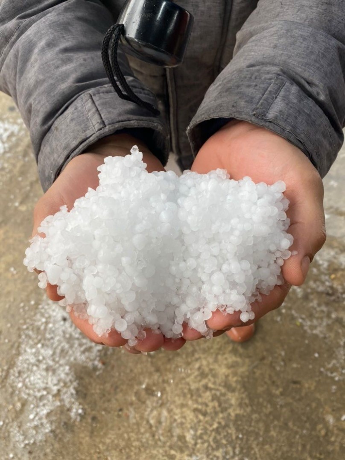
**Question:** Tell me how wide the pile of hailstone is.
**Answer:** about 15.5cm

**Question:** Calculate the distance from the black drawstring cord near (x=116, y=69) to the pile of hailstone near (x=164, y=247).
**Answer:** about 11.1cm

